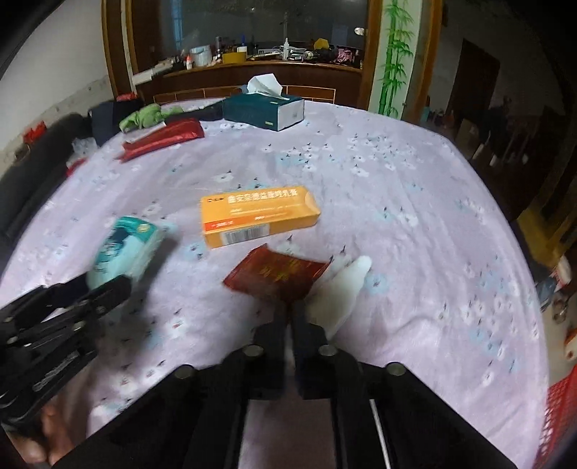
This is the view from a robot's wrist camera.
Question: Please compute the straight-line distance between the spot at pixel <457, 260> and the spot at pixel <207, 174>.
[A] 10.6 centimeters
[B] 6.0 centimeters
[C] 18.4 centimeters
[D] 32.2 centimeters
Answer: D

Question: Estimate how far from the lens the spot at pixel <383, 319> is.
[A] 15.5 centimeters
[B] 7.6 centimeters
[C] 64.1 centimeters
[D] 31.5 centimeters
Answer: A

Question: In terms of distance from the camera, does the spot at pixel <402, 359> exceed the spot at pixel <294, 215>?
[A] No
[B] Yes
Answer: A

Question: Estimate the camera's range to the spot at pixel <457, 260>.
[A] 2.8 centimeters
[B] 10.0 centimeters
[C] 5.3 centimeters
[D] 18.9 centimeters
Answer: D

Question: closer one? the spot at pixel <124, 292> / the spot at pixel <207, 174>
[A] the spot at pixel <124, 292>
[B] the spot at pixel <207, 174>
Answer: A

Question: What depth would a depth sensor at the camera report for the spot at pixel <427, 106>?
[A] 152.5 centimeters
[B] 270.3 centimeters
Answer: B

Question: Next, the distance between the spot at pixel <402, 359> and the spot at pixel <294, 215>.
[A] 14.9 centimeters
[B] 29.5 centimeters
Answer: A

